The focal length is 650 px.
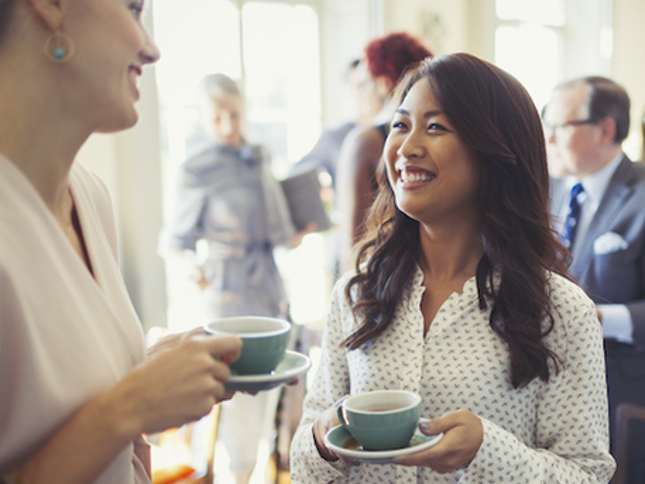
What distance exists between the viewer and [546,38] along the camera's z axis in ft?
20.9

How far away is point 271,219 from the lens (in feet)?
9.67

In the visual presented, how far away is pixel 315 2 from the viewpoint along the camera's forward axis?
4615 millimetres

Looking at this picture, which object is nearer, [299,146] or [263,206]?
[263,206]

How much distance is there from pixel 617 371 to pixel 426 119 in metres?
1.14

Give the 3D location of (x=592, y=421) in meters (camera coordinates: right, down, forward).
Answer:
(0.46, 0.30, 1.06)

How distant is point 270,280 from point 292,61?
2.08 metres

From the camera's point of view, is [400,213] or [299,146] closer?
[400,213]

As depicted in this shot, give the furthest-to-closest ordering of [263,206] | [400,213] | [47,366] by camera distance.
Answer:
[263,206]
[400,213]
[47,366]

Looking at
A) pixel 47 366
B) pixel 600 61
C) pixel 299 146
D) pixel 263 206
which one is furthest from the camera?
pixel 600 61

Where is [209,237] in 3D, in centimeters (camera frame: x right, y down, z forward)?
(-49, -2, 292)

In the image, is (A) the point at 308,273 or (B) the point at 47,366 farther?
(A) the point at 308,273

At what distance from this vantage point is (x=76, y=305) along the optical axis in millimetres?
801

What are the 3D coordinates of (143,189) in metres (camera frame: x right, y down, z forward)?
(-0.92, -0.27, 3.45)

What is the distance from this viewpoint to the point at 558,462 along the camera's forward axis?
3.45ft

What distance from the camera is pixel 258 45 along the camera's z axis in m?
4.22

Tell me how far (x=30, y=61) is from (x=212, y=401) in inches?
17.6

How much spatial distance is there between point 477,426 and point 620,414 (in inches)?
33.4

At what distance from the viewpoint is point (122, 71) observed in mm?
819

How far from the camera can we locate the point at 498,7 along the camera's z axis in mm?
5570

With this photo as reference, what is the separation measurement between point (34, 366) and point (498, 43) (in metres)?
5.70

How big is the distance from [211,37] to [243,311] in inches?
72.5

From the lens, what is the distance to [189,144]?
3.80 meters
